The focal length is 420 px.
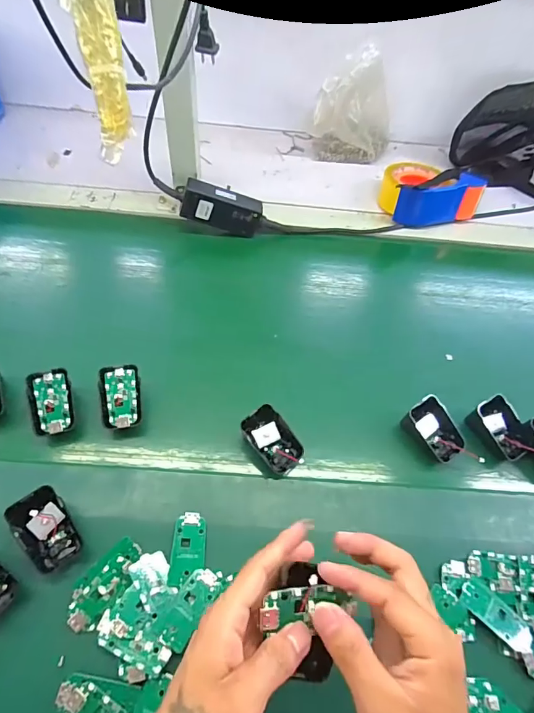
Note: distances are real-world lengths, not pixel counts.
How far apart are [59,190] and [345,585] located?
0.697m

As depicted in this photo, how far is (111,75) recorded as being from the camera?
0.174 m

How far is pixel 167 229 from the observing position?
709 mm

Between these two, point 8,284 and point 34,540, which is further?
point 8,284

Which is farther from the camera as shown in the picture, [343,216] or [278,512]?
[343,216]

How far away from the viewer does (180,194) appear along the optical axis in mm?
613

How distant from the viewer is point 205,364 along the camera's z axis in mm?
807

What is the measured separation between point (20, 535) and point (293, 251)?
600mm

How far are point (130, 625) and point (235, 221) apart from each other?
51.4 cm

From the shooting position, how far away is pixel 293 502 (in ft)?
1.408

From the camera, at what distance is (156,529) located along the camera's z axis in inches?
15.72

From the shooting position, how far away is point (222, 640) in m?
0.243

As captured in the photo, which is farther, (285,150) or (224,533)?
(285,150)

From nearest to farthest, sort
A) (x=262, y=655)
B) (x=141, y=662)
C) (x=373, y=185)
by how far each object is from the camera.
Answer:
1. (x=262, y=655)
2. (x=141, y=662)
3. (x=373, y=185)

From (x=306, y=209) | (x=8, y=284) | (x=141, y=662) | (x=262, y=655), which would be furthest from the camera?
(x=306, y=209)

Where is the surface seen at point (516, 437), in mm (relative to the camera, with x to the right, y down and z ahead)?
(285, 93, 481)

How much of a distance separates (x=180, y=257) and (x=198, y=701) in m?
0.630

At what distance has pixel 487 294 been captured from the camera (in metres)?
0.623

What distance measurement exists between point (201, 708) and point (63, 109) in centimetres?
98.0

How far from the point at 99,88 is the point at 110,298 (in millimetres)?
555

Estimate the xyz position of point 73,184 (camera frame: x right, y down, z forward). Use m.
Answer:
(-0.321, -0.285, 0.697)

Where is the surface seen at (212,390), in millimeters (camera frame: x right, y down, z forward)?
(-107, 66, 821)

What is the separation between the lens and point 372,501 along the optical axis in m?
0.443
